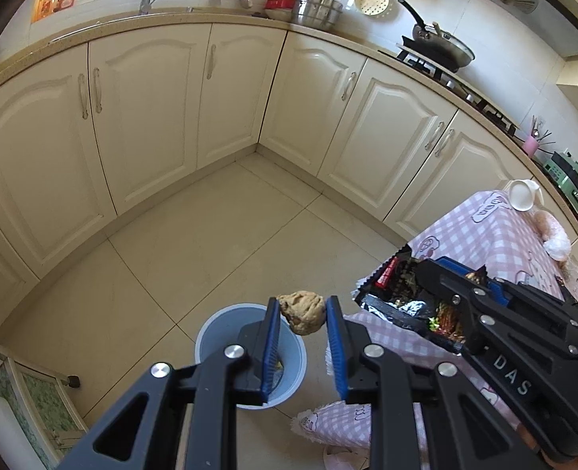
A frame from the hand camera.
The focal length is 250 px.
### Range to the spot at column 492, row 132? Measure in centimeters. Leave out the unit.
61.6

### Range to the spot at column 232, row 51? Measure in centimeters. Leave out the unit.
74.0

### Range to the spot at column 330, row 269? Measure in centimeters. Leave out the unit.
101.6

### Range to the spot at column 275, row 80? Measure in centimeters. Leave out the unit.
106.0

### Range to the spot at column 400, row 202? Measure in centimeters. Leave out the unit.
105.0

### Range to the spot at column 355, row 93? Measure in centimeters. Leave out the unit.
88.8

